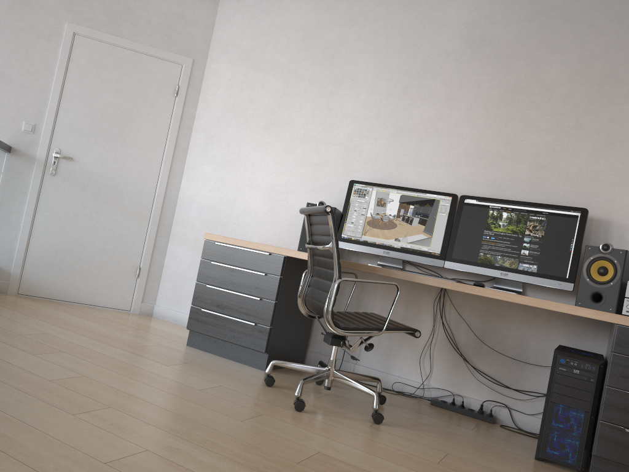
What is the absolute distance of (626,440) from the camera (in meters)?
2.37

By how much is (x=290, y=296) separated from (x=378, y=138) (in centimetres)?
124

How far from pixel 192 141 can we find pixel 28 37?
1414mm

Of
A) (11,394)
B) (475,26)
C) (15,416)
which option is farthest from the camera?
(475,26)

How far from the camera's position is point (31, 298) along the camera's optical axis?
163 inches

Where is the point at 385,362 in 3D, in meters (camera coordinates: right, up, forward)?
(0.46, -0.82, 3.52)

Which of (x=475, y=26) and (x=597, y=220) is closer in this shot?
(x=597, y=220)

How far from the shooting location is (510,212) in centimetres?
316

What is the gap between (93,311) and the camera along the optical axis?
163 inches

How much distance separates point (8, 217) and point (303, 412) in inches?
114

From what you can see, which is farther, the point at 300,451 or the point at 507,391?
the point at 507,391

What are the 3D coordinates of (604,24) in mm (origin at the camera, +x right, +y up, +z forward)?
(1693, 1234, 3177)

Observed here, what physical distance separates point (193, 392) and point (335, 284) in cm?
84

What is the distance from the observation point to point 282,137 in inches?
161

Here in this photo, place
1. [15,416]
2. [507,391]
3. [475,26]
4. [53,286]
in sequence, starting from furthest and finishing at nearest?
[53,286] → [475,26] → [507,391] → [15,416]

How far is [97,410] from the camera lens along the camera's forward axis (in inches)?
81.2

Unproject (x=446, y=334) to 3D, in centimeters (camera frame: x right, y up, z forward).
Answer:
(81, -60, 333)

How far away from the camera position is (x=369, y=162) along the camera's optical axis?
374 centimetres

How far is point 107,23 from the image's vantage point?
4293 millimetres

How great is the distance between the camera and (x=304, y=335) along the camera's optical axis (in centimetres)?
365

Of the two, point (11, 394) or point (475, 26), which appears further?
point (475, 26)

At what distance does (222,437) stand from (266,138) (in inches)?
102

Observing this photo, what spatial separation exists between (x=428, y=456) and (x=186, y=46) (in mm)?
3642
